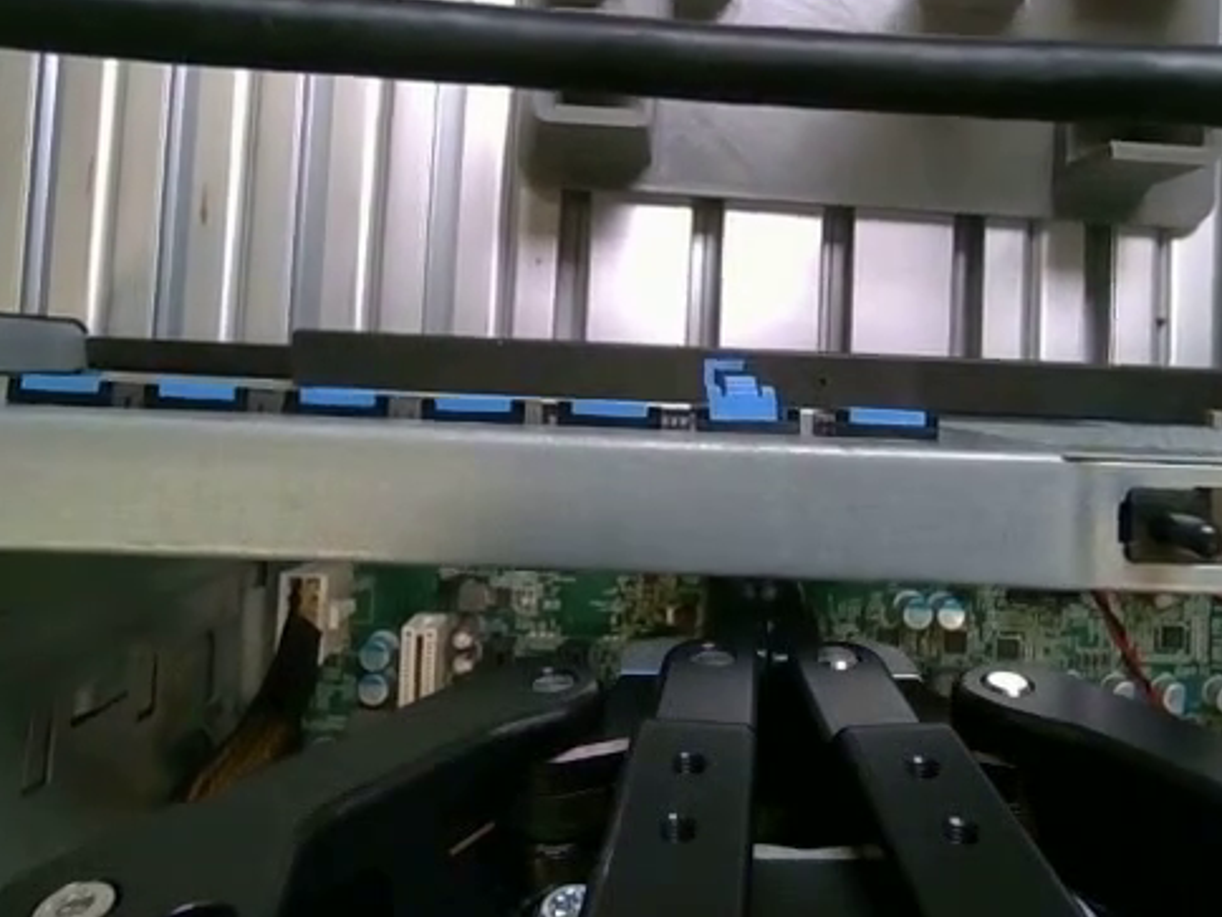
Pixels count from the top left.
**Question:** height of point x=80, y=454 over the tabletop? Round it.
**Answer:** approx. 17 centimetres

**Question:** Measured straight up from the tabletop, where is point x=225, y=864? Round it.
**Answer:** approx. 22 centimetres

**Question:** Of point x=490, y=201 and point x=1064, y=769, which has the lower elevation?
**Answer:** point x=490, y=201

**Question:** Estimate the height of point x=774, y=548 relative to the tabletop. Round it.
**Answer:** approx. 17 centimetres

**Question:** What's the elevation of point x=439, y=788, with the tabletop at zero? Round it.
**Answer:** approx. 20 centimetres

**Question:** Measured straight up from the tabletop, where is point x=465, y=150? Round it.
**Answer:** approx. 0 centimetres

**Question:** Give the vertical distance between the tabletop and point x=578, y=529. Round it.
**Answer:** approx. 17 centimetres

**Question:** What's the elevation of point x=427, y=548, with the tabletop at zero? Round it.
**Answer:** approx. 17 centimetres

